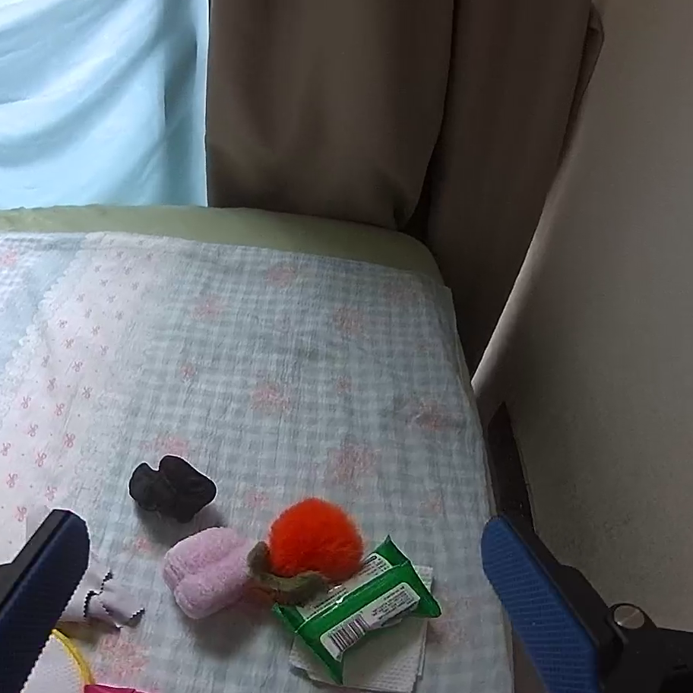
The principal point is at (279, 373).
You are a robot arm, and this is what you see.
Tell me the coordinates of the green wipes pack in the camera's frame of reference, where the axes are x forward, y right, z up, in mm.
(305, 73, -148)
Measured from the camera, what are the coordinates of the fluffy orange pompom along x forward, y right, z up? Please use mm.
(312, 21, -103)
